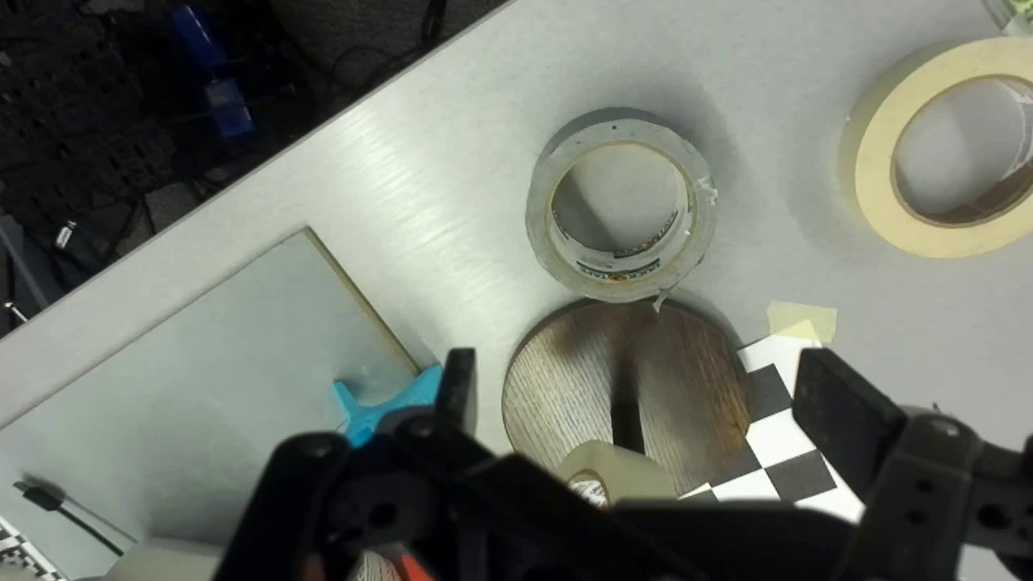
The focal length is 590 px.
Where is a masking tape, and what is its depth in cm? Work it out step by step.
Position in the image: (805, 321)
Edges: (768, 317), (835, 326)
Size in the image = sqrt((835 - 768)^2 + (326 - 317)^2) = 68 px
True size ≈ 4.4 cm
Depth = focal length * true size / size in the image = 590 * 4.4 / 68 = 38.2 cm
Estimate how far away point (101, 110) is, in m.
0.708
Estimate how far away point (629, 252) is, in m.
0.381
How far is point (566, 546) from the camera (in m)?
0.079
